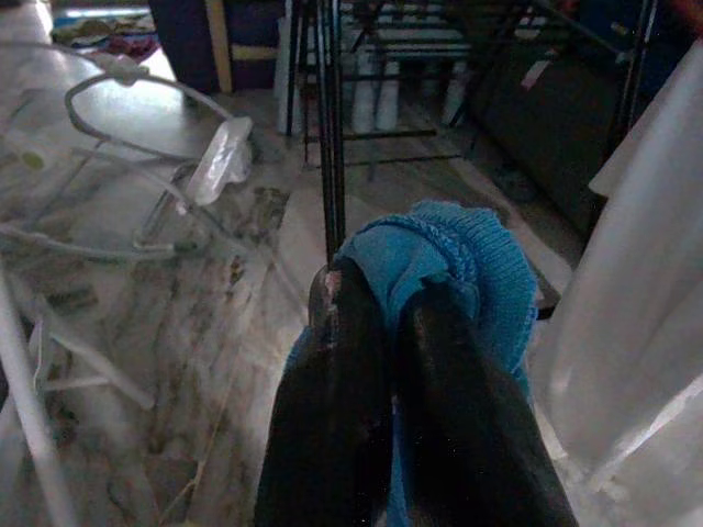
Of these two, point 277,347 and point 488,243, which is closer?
point 488,243

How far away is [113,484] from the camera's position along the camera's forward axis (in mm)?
704

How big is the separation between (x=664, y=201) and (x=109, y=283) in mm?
993

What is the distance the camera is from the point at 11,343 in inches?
14.88

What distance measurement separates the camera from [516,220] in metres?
1.22

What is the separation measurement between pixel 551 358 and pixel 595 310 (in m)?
0.15

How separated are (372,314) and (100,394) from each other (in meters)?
0.89

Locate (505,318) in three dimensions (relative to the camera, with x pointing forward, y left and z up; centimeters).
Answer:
(8.8, -3.0, -1.1)

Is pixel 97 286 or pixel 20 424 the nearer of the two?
pixel 20 424

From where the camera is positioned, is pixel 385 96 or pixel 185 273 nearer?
pixel 185 273

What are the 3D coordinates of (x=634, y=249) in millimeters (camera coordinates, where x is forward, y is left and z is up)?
(506, -319, 15)

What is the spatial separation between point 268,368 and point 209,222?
1.059 feet

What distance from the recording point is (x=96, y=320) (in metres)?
0.89

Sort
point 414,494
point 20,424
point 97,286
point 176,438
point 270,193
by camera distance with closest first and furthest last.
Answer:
point 414,494 < point 20,424 < point 176,438 < point 97,286 < point 270,193

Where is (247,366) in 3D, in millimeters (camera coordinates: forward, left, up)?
(864, 207, -201)

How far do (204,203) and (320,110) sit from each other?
0.36m

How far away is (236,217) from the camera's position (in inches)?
44.67

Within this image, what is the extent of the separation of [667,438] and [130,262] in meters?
1.01

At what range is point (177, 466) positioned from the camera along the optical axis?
733mm

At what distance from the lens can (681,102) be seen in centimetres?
45.8

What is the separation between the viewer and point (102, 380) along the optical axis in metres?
0.65

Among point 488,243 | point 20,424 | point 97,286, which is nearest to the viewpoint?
point 488,243

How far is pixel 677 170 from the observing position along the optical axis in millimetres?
459
